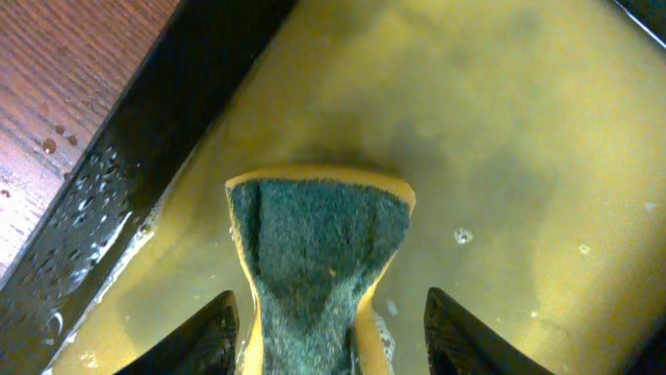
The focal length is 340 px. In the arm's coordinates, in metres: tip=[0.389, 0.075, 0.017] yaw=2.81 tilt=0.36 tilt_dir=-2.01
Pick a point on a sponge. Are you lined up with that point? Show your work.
Sponge: at (319, 217)
Where the gripper would land: (330, 308)
Gap right in the picture ≈ -0.003 m
Gap up in the picture ≈ 0.027 m
Picture right, in the arm's axes = (cos(yaw), sin(yaw)) = (cos(2.81), sin(2.81)) = (-0.946, 0.326)
Picture up, in the arm's axes = (-sin(yaw), cos(yaw)) = (-0.326, -0.946)
Move = gap right * picture right + gap up * picture up = -0.003 * (-0.946, 0.326) + 0.027 * (-0.326, -0.946) = (-0.006, -0.027) m
New position = tip + move = (0.389, 0.075) + (-0.006, -0.027) = (0.383, 0.048) m
Distance to move = sqrt((-0.006)^2 + (-0.027)^2) = 0.028 m
Lined up (within 0.02 m)? 0.028 >= 0.02, so no
